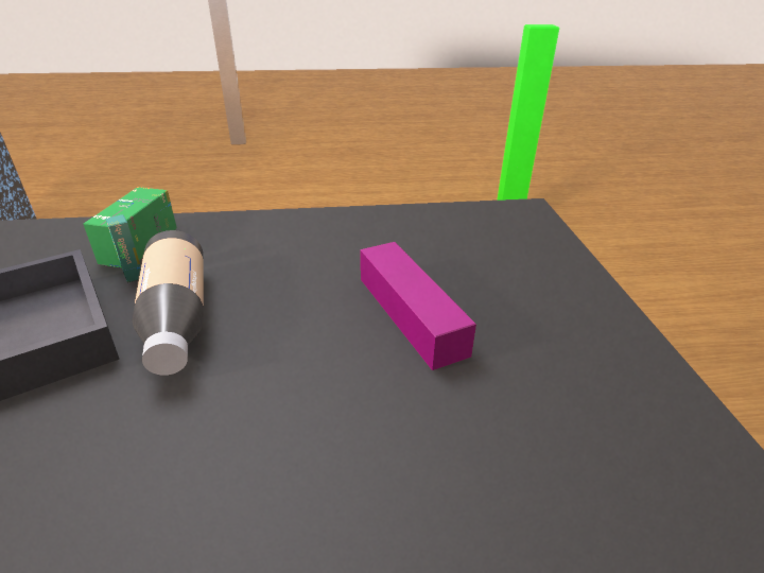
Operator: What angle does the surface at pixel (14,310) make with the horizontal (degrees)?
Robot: 0 deg
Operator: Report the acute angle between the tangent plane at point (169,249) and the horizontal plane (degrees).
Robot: 6 deg
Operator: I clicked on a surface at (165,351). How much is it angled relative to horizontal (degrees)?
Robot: 90 deg
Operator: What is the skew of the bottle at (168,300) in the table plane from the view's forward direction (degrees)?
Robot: 16 deg
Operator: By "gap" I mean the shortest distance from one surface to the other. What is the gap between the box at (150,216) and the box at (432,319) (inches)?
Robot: 9.0 in
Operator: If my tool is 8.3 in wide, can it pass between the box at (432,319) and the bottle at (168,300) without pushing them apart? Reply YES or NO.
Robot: NO
